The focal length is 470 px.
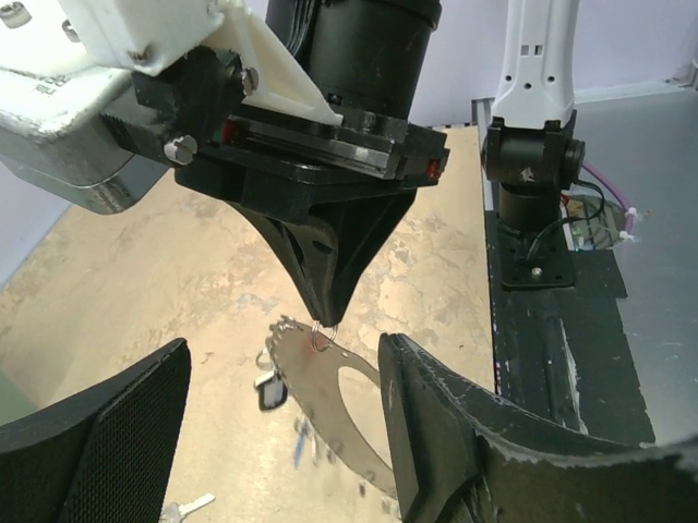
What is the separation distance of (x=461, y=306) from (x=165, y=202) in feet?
1.692

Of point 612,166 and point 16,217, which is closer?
point 612,166

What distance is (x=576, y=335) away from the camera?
0.452 metres

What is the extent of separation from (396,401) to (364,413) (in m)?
0.325

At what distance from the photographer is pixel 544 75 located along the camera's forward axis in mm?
414

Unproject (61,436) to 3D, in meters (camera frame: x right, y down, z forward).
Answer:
(-0.045, 0.027, 0.069)

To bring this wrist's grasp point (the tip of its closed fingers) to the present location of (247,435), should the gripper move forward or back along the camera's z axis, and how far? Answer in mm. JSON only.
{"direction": "forward", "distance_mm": 298}

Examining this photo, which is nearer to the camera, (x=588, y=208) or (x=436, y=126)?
(x=588, y=208)

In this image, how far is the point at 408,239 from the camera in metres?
0.592

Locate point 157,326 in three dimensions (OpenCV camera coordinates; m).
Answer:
(-0.238, 0.081, 0.568)

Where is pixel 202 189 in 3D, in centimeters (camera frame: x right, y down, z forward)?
(-4.5, -2.2, 14.2)

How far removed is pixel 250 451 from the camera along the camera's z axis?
0.434 m

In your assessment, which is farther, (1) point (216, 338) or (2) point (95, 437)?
(1) point (216, 338)

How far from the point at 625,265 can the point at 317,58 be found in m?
0.461

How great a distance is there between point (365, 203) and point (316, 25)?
74mm

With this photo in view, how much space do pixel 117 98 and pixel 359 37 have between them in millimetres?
82

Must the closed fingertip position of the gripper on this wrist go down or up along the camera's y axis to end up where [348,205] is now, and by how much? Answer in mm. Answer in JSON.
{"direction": "up", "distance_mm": 47}

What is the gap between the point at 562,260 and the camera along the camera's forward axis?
0.507m

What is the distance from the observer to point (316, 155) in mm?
132

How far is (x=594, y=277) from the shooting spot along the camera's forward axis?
19.36 inches

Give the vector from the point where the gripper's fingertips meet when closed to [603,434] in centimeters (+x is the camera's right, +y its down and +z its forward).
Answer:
(22.0, 11.3, 23.9)

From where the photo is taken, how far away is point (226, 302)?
1.882 feet

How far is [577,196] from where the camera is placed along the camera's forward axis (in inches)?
22.34

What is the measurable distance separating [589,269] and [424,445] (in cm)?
46.4

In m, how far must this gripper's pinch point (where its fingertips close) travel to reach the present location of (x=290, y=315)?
0.397

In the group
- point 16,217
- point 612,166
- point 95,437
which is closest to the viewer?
point 95,437

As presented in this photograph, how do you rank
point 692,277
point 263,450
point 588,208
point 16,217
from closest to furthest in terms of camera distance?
point 263,450, point 692,277, point 588,208, point 16,217
